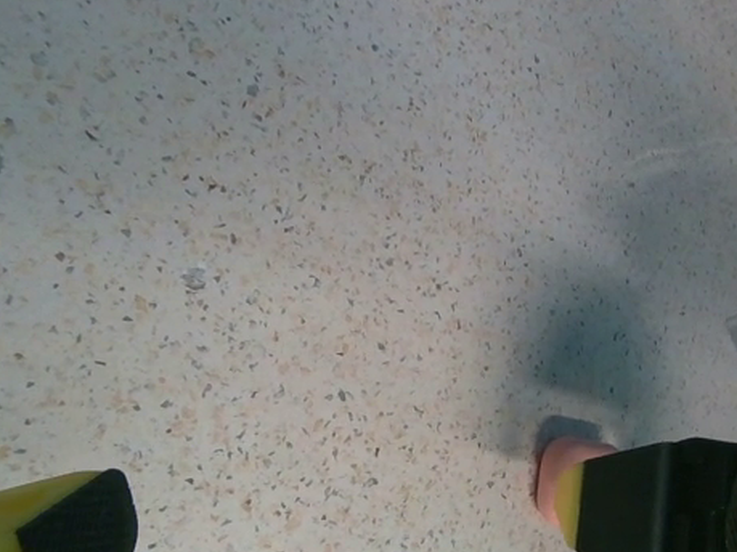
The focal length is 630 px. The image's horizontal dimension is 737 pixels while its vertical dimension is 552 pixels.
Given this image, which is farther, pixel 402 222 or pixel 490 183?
pixel 490 183

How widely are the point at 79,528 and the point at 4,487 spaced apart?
0.113 metres

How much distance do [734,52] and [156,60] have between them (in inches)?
18.73

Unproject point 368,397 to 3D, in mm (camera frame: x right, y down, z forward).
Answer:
(0, 49, 252)

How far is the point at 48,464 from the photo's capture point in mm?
185

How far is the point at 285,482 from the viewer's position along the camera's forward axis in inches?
8.98

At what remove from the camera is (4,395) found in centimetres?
17.9

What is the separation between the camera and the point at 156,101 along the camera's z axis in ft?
0.681

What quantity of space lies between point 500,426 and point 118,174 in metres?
0.201

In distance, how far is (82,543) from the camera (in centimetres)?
8.6

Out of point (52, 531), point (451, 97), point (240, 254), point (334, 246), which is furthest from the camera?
point (451, 97)

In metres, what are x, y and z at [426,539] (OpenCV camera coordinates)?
(0.025, 0.113, 0.267)

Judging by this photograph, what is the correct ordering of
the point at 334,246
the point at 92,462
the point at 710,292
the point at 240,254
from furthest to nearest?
the point at 710,292 → the point at 334,246 → the point at 240,254 → the point at 92,462

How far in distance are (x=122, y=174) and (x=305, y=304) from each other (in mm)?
77

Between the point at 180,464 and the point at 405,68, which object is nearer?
the point at 180,464

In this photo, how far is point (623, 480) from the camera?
0.231 metres

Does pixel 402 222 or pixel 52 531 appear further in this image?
pixel 402 222

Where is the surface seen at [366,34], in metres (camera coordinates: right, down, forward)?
(0.000, -0.100, 0.260)

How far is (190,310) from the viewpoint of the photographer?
211 mm

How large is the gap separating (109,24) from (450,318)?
17.2 cm

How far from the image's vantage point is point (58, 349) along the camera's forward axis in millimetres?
188

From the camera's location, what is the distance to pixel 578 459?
0.296m

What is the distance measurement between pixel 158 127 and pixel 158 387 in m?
0.083
